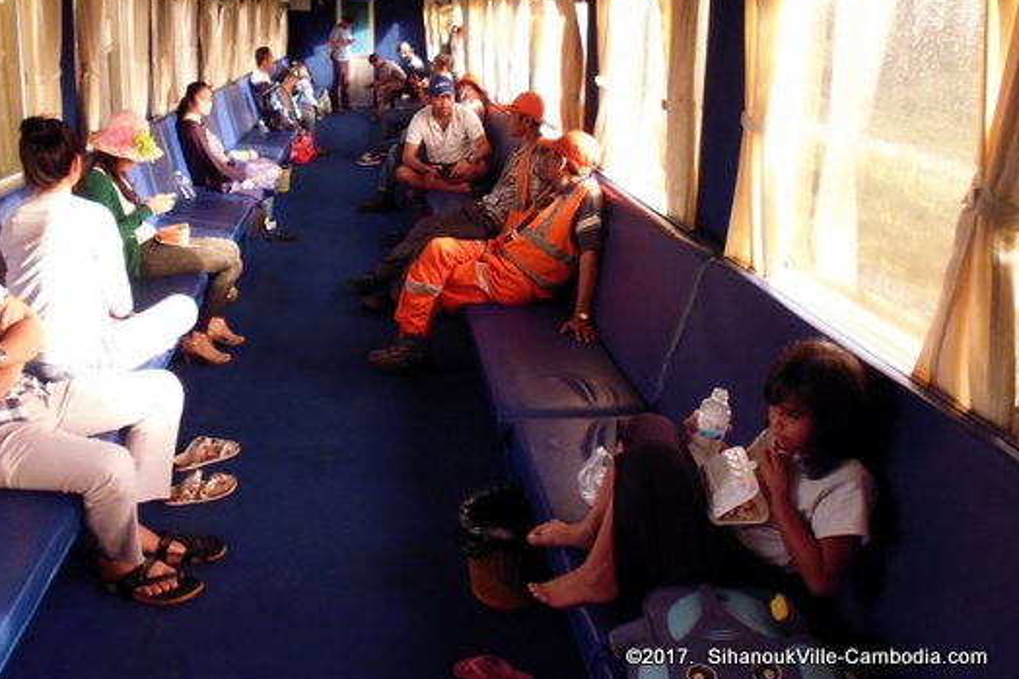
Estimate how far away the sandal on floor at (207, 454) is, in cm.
428.5
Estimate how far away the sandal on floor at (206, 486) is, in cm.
395.6
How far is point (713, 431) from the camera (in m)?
2.766
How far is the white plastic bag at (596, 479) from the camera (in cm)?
309.2
